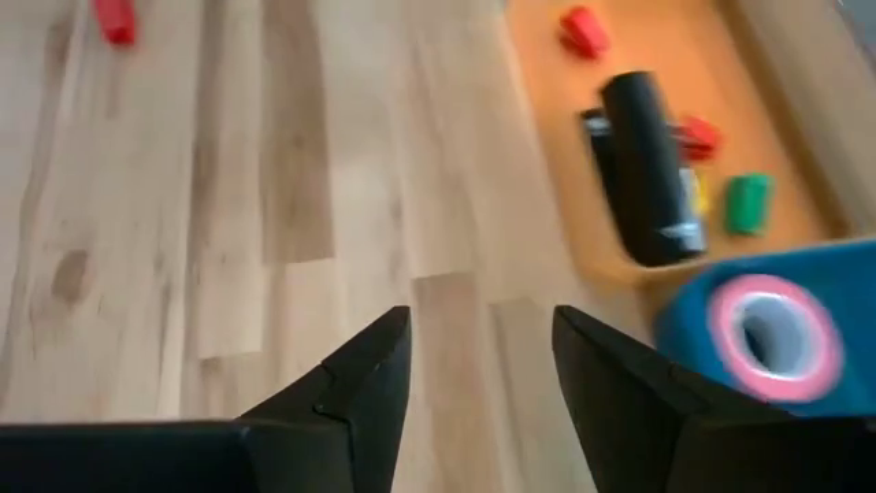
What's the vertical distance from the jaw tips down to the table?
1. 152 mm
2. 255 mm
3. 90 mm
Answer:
1
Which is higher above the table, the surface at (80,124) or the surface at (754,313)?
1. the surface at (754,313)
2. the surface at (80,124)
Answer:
1
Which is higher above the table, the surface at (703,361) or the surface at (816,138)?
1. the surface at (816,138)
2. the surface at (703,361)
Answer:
2
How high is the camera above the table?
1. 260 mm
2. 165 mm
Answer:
1
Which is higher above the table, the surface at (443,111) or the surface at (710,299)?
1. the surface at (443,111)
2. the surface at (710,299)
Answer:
2
